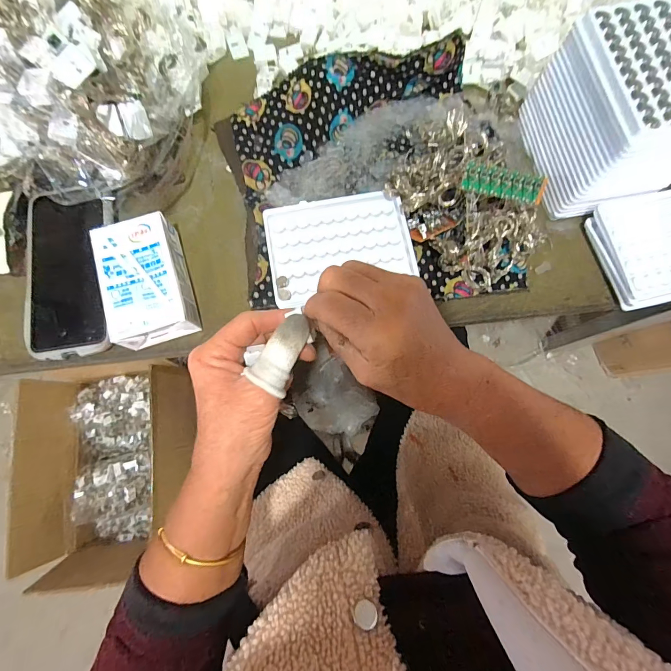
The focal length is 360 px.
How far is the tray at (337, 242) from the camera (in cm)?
33.9
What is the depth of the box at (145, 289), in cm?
32.9
